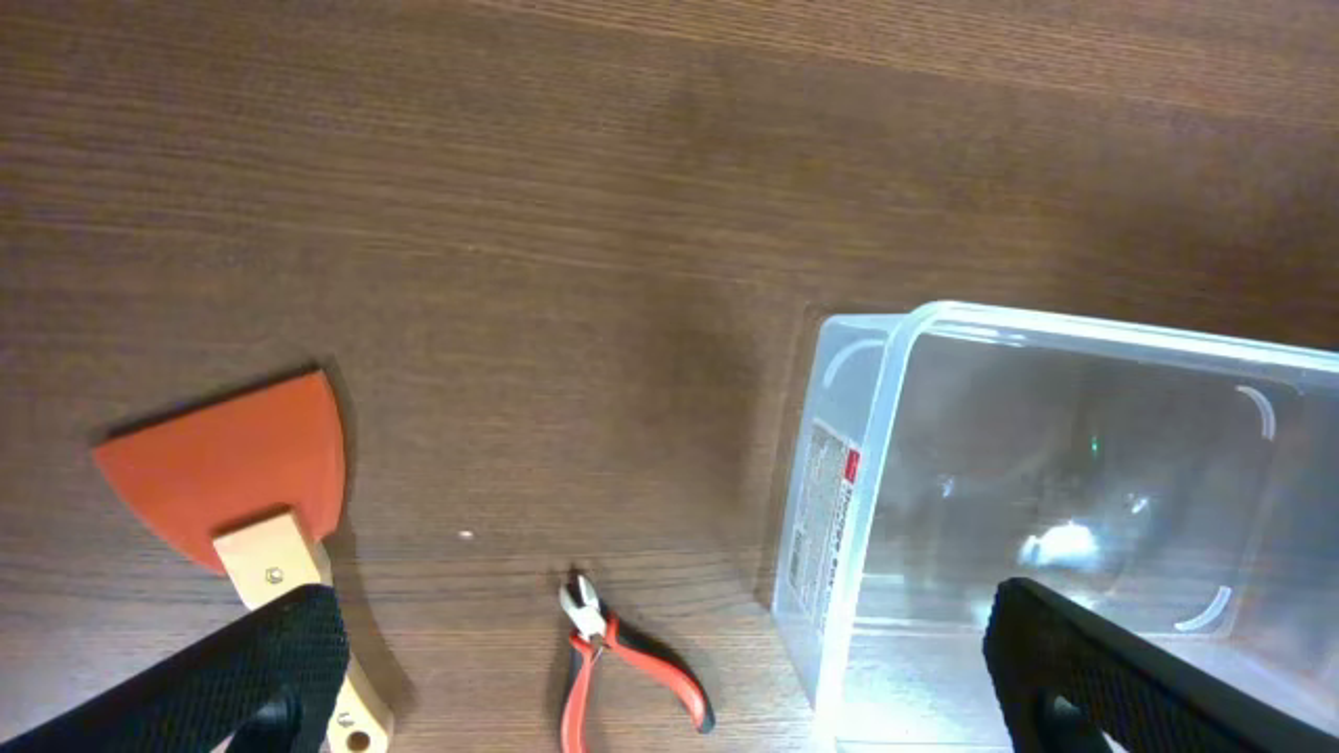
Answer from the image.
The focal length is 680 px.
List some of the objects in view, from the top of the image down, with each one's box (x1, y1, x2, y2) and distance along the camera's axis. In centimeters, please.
- clear plastic bin: [772, 303, 1339, 751]; 38.2 cm
- orange spatula: [94, 372, 393, 753]; 29.3 cm
- red handled pliers: [559, 575, 716, 753]; 32.9 cm

